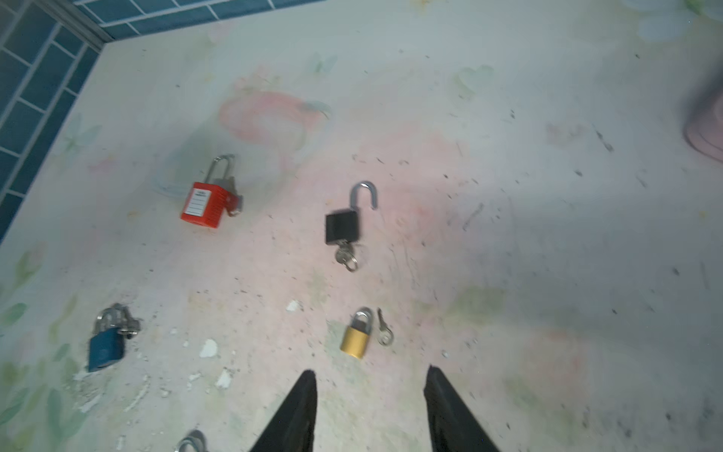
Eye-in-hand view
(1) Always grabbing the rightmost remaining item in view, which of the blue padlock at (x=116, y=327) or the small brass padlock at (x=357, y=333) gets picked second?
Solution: the blue padlock
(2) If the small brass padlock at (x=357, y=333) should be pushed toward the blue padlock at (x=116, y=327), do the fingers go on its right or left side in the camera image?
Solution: right
